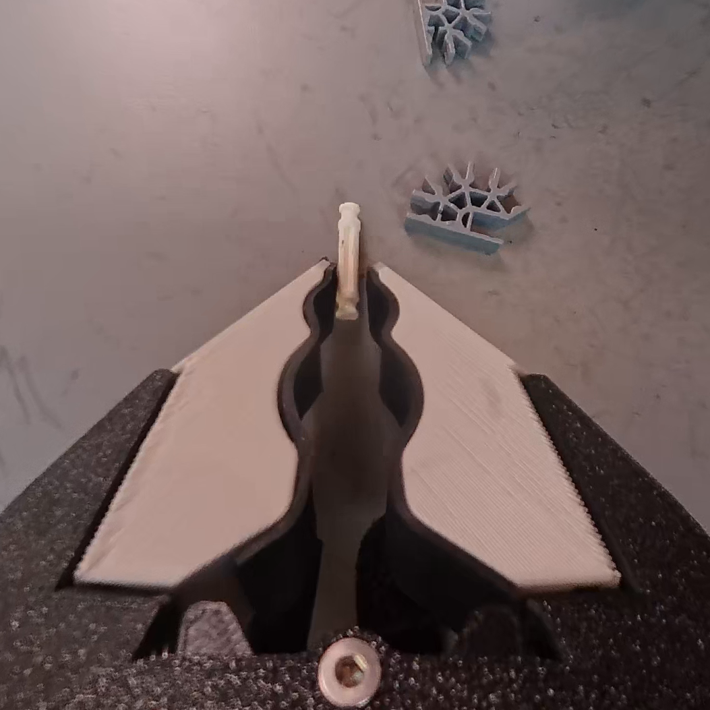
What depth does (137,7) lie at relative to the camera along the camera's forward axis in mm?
166

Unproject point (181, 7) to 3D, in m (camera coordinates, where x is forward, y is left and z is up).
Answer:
(0.167, 0.055, 0.111)

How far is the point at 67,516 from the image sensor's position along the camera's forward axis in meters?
0.073

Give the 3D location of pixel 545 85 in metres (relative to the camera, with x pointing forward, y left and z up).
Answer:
(0.169, -0.061, 0.087)

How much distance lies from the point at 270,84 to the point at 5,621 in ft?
0.503

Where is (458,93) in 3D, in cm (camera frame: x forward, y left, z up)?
(16.7, -3.3, 8.4)

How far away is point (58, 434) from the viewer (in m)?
0.143

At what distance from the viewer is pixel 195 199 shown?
0.512ft

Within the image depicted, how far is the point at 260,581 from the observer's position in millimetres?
70

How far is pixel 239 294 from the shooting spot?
0.499 ft

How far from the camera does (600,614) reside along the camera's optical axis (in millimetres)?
62

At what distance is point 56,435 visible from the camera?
5.62 inches

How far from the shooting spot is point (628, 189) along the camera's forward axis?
0.164 m
